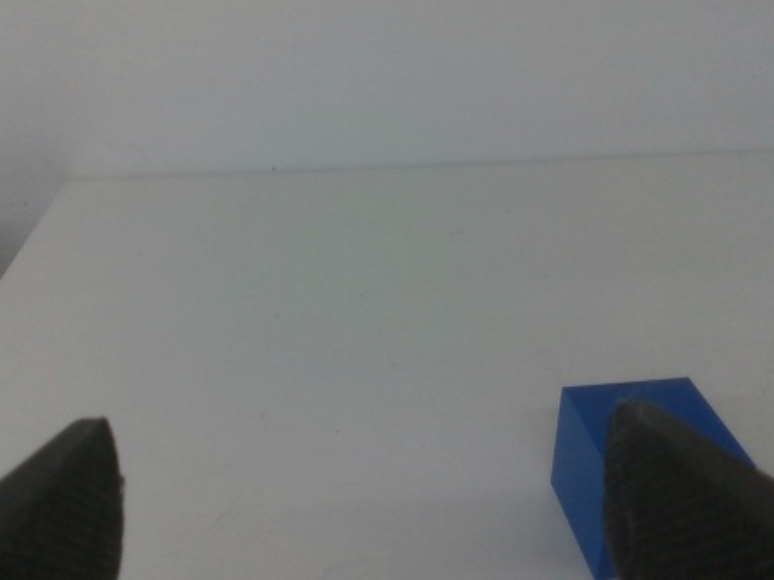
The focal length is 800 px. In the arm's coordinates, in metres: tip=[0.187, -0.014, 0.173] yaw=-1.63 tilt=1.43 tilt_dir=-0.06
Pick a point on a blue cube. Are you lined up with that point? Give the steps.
Blue cube: at (591, 401)
Going straight down, the gripper lands: below the image
Error right in the image ≈ 0.089 m
Error up in the image ≈ 0.149 m
Image right, in the arm's axes = (cos(yaw), sin(yaw)) = (cos(-1.63), sin(-1.63)) = (-0.059, -0.998)
Image up, in the arm's axes = (-sin(yaw), cos(yaw)) = (0.998, -0.059)
Move = error right * image right + error up * image up = 0.089 * (-0.059, -0.998) + 0.149 * (0.998, -0.059) = (0.143, -0.098) m
New position = tip + move = (0.187, -0.014) + (0.143, -0.098) = (0.330, -0.112) m
Distance to move = sqrt(0.143^2 + (-0.098)^2) = 0.173 m
Lined up (within 0.02 m)? 0.173 >= 0.02, so no
